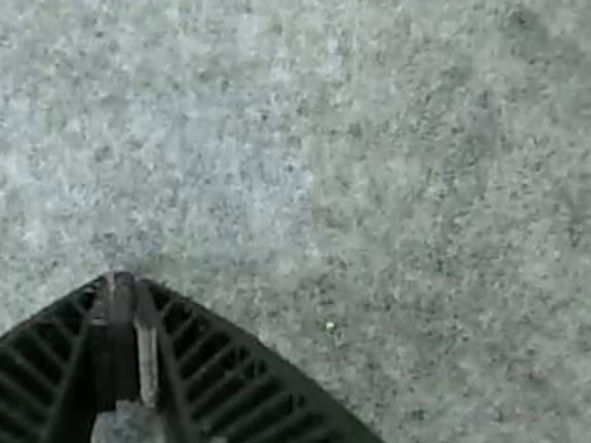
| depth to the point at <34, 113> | 5.1 inches. |
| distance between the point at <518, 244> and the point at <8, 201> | 3.2 inches. |
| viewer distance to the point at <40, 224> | 5.1 inches. |
